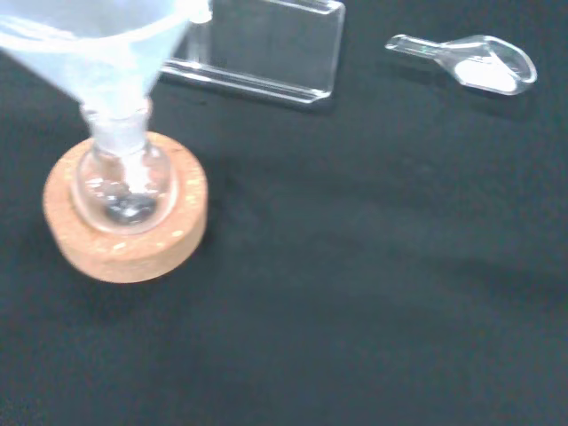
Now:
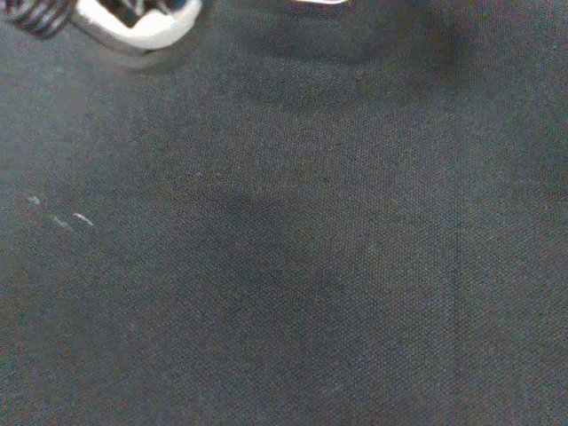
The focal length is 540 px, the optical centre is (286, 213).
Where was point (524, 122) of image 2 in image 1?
out of view
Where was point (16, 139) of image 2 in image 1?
[386, 129]
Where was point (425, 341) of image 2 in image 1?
out of view
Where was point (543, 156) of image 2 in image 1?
out of view
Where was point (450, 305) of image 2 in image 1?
out of view
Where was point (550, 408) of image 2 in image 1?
out of view
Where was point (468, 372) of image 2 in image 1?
out of view
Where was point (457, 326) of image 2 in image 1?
out of view
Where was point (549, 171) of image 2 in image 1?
out of view
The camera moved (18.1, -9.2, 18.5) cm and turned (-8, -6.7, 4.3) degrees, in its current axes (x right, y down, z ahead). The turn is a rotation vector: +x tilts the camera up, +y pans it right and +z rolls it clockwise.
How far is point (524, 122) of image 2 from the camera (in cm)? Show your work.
In image 1: out of view, so can't triangulate
Depth ≈ 15.8 cm
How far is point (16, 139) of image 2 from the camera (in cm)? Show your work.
In image 1: (386, 129)
Lens distortion: small
Without the rotation = (386, 129) rotated by (8, 6.7, -4.3) degrees = (448, 36)
Disparity in x = 448 − 16 = 432 px
Pixels from centre = 448 − 286 = 162 px
Depth = (focal length × move right − pixels from centre × move ahead) / disparity = (540 × 18.1 − 162 × 18.5) / 432 = (9774 − 2997) / 432 = 6777 / 432 = 15.7 cm
